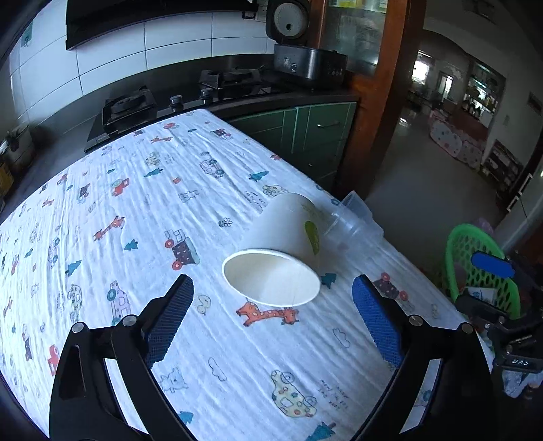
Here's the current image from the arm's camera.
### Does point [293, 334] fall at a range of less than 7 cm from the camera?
no

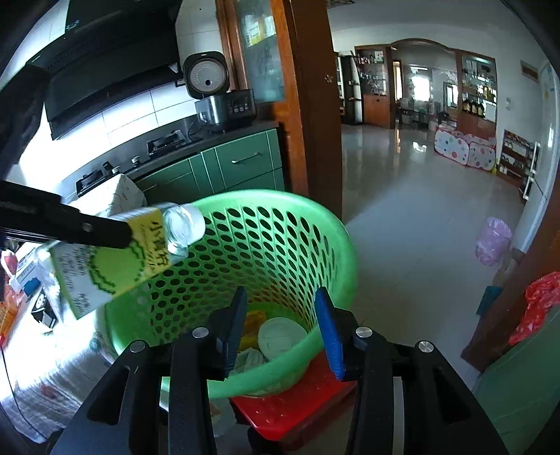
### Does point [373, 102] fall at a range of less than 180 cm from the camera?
no

